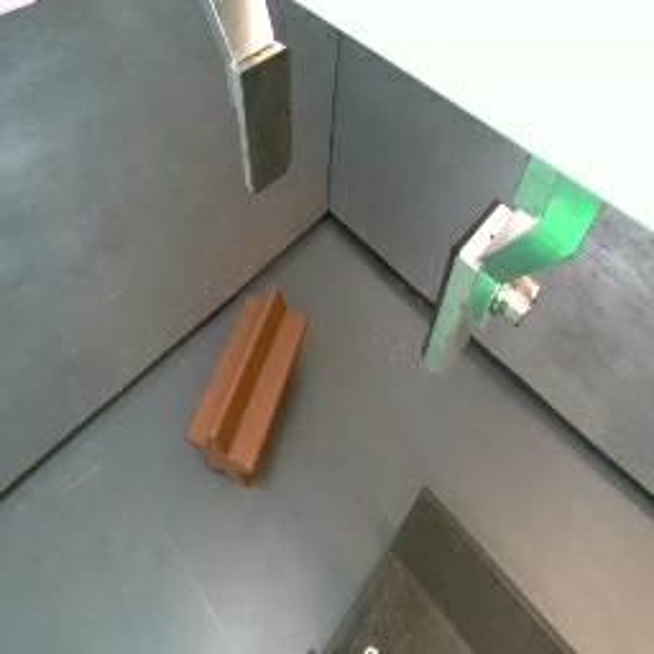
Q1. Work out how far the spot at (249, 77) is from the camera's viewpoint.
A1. It's 13.2 centimetres away.

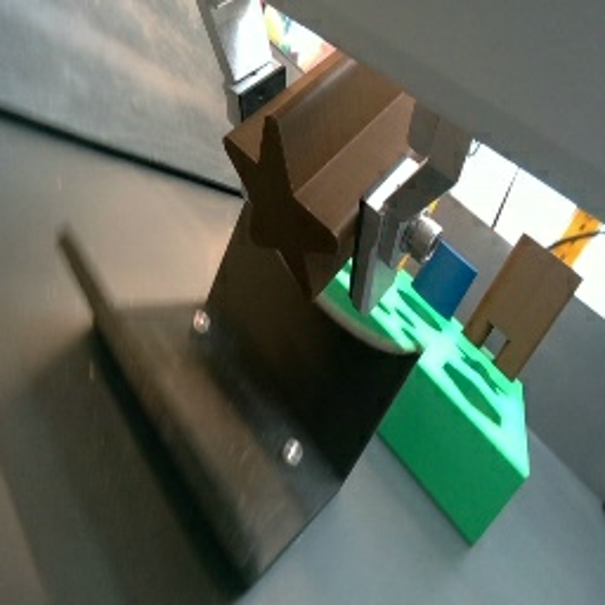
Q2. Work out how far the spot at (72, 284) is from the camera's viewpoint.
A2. It's 18.7 centimetres away.

